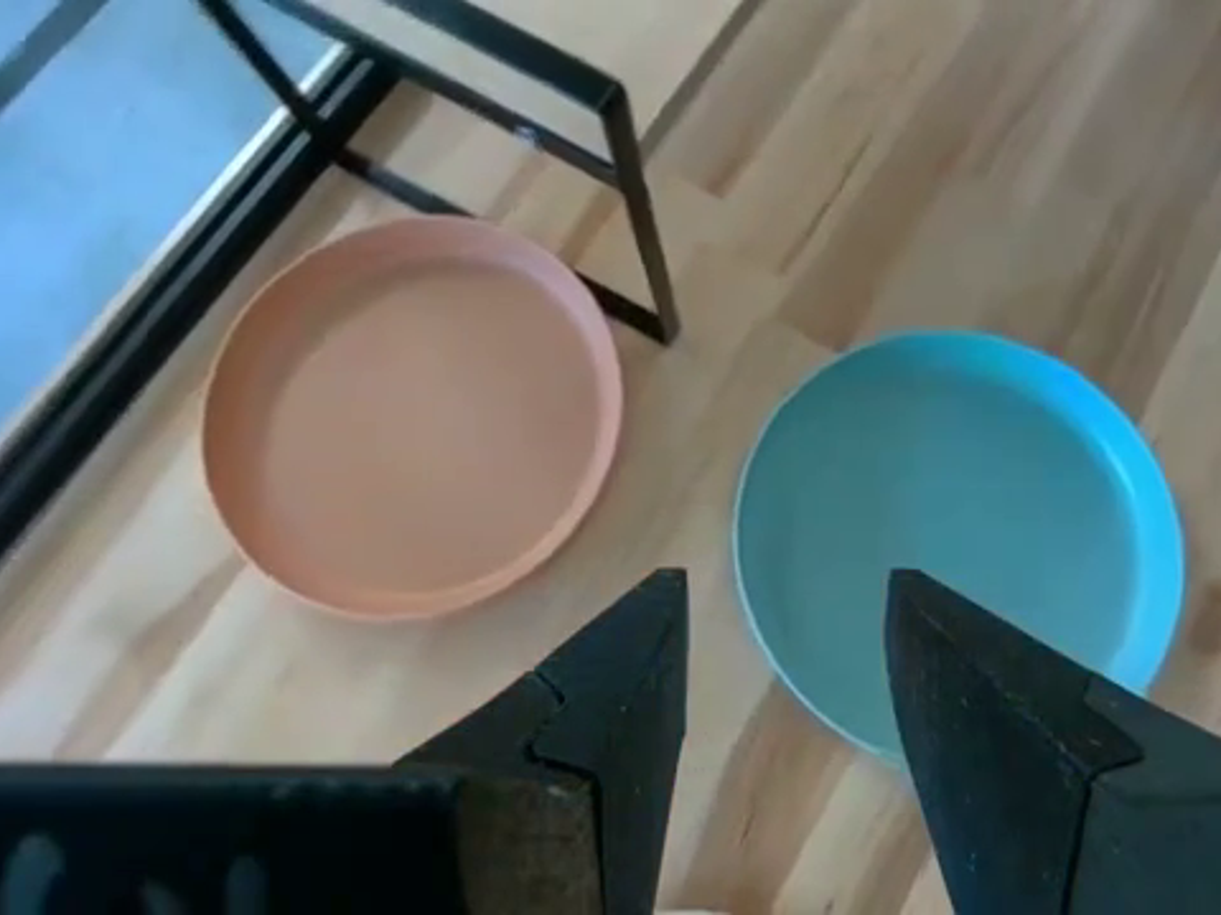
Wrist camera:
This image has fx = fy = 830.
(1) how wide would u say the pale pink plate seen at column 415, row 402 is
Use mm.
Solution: ~184 mm
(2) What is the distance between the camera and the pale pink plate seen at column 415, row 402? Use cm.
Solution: ~38.2 cm
